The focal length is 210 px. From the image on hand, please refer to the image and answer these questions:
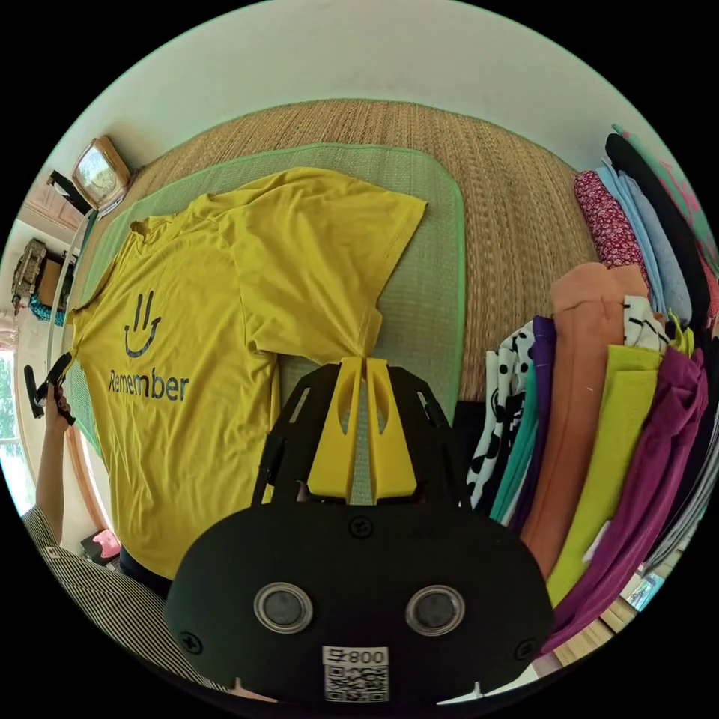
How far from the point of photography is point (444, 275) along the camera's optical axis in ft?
0.744

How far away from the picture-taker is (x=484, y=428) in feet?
0.652

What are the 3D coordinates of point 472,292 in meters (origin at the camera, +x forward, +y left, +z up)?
(0.227, -0.132, 0.088)

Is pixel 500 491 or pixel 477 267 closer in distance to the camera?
pixel 500 491

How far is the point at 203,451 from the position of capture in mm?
222

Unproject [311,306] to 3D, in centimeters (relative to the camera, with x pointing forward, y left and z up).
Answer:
(22.0, 5.7, 6.3)

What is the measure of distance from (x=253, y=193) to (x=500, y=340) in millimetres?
406

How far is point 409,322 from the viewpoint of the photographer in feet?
0.741

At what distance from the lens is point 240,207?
230 mm

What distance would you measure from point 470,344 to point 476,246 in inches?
5.32

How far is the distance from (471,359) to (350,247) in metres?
0.193

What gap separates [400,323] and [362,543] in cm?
20.9

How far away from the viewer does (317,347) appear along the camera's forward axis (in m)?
0.207

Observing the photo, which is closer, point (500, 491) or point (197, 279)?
point (500, 491)

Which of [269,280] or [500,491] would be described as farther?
[269,280]

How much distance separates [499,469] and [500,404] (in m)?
0.073

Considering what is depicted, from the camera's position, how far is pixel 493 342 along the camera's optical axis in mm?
224

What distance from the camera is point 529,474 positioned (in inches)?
4.83

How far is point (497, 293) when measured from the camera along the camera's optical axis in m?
0.225

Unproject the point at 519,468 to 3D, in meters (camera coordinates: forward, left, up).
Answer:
(0.157, -0.153, -0.101)

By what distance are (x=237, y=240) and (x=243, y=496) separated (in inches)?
13.56
